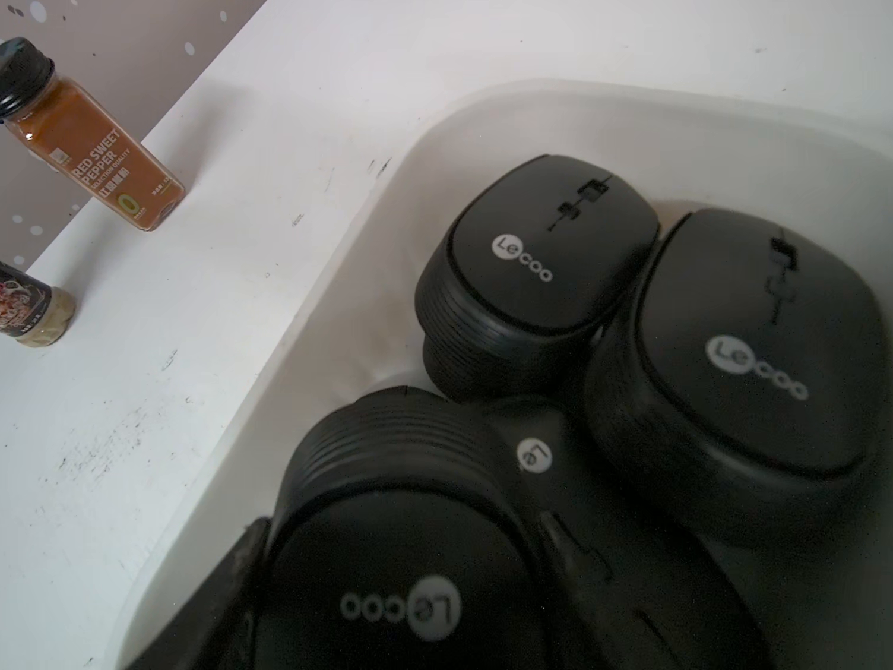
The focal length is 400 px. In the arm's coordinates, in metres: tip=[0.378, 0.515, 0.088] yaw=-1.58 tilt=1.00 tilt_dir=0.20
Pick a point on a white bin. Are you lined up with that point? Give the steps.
White bin: at (875, 601)
Going straight down, the gripper lands at: (404, 536)
Offset right in the image: about 0.095 m
Offset up in the image: about -0.011 m
Image right, in the arm's axes = (cos(yaw), sin(yaw)) = (cos(-1.58), sin(-1.58)) = (-0.009, -1.000)
Image up, in the arm's axes = (-sin(yaw), cos(yaw)) = (1.000, -0.009)
Move = offset right * image right + offset up * image up = 0.095 * (-0.009, -1.000) + (-0.011) * (1.000, -0.009) = (-0.012, -0.095) m
New position = tip + move = (0.378, 0.515) + (-0.012, -0.095) = (0.366, 0.420) m
Length of the move = sqrt((-0.012)^2 + (-0.095)^2) = 0.096 m
Lined up (within 0.02 m)? 0.096 >= 0.02, so no
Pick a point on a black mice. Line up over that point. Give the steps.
Black mice: at (534, 265)
Going straight down, the gripper lands at: (404, 536)
Offset right in the image: about 0.039 m
Offset up in the image: about 0.067 m
Image right, in the arm's axes = (cos(yaw), sin(yaw)) = (cos(-1.58), sin(-1.58)) = (-0.009, -1.000)
Image up, in the arm's axes = (-sin(yaw), cos(yaw)) = (1.000, -0.009)
Move = offset right * image right + offset up * image up = 0.039 * (-0.009, -1.000) + 0.067 * (1.000, -0.009) = (0.067, -0.040) m
New position = tip + move = (0.378, 0.515) + (0.067, -0.040) = (0.445, 0.475) m
Length of the move = sqrt(0.067^2 + (-0.040)^2) = 0.078 m
Lined up already (within 0.02 m)? 0.078 >= 0.02, so no
